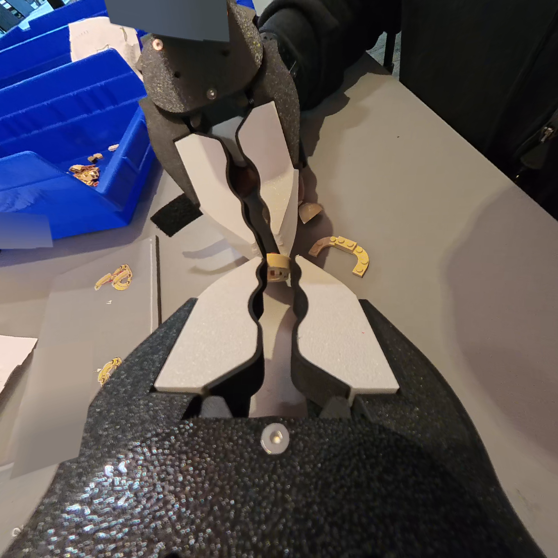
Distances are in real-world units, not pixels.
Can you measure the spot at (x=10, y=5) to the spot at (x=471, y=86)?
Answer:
5911 millimetres
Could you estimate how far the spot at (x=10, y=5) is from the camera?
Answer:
3131 millimetres
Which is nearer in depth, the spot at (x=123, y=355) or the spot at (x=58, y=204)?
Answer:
the spot at (x=123, y=355)
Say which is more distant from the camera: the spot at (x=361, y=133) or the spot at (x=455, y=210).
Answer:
the spot at (x=361, y=133)
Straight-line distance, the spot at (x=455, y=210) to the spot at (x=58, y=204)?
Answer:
370 millimetres
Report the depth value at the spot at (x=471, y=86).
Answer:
197 millimetres
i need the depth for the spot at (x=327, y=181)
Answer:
237 millimetres
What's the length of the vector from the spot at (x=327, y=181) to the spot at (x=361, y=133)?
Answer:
79 millimetres
